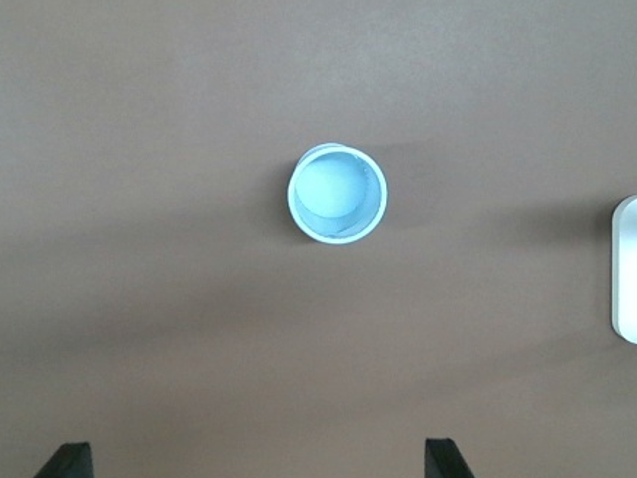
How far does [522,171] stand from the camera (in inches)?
23.98

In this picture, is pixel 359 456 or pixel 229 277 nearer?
pixel 229 277

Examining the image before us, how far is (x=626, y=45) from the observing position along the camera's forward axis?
1.924 ft

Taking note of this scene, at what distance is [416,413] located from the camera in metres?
0.66

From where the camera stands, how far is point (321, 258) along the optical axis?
0.62 m

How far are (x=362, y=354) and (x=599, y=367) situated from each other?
0.28 m

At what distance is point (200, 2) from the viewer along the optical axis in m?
0.56

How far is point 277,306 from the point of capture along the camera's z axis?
2.070ft

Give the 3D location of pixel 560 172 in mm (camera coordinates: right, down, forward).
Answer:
(258, -71, 611)

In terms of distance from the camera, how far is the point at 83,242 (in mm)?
610

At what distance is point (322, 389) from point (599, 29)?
48.4 centimetres

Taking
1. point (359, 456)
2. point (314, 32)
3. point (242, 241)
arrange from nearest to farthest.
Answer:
point (314, 32), point (242, 241), point (359, 456)

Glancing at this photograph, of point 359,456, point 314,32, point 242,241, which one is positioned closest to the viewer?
point 314,32

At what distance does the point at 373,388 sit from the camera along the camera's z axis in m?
0.66

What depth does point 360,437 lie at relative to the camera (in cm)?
66.7

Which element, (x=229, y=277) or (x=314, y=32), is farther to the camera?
(x=229, y=277)

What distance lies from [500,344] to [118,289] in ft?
1.43

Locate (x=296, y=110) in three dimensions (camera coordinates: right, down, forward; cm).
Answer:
(-2.3, -13.4, 58.9)

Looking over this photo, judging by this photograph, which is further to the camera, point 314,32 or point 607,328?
point 607,328

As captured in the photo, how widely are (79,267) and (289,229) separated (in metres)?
0.24

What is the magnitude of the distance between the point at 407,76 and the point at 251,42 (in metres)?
0.16

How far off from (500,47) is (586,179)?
0.556 feet

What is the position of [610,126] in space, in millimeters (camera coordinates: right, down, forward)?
(306, -119, 602)
